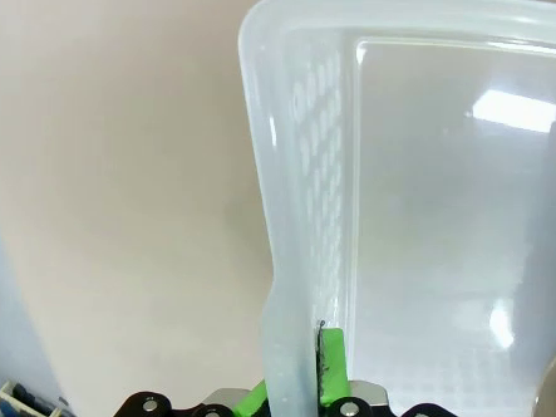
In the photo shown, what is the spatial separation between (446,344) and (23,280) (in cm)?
29.0

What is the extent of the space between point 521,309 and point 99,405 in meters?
0.343

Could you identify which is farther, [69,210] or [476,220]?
[69,210]

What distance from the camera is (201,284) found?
0.796ft

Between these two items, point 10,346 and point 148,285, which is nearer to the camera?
point 148,285

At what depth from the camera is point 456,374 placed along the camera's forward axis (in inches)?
8.51

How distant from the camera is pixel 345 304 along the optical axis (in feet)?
0.678

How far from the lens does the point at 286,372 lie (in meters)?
0.115

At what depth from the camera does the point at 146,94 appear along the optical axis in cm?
19.7

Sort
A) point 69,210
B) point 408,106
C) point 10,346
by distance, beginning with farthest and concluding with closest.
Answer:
point 10,346 → point 69,210 → point 408,106

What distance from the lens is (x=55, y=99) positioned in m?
0.213

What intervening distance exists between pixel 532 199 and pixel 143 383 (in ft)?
0.932

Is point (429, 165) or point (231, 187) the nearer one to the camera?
point (429, 165)

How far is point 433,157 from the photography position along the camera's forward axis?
168 millimetres

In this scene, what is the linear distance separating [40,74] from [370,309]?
205 mm

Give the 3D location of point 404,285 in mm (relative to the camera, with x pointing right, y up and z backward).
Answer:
(58, -35, -200)

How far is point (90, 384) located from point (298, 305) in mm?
302

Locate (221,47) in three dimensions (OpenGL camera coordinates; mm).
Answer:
(-23, 65, -176)

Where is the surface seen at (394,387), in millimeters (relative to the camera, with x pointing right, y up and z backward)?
(63, -97, -230)

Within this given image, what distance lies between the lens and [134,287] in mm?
262

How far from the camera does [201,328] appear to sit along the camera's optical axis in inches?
10.25

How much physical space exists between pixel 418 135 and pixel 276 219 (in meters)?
0.082

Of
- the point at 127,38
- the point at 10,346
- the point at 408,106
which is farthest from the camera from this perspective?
the point at 10,346
